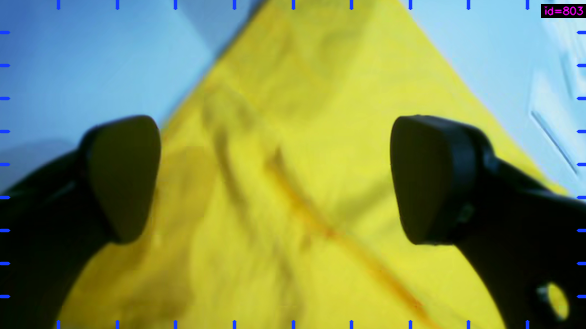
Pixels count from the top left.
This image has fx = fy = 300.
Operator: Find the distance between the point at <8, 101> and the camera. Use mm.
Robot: Roughly 151 mm.
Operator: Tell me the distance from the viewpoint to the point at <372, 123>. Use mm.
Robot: Roughly 282 mm.
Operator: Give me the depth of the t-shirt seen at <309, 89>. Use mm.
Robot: Roughly 256 mm.
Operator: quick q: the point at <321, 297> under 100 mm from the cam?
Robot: No.
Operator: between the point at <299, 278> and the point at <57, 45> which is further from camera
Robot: The point at <299, 278>.
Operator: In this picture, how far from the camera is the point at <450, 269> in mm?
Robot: Roughly 302 mm.
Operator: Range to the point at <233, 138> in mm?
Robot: Roughly 208 mm.
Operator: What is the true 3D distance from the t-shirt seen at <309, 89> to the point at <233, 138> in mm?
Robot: Roughly 86 mm.
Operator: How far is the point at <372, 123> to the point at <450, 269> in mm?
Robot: Roughly 162 mm.
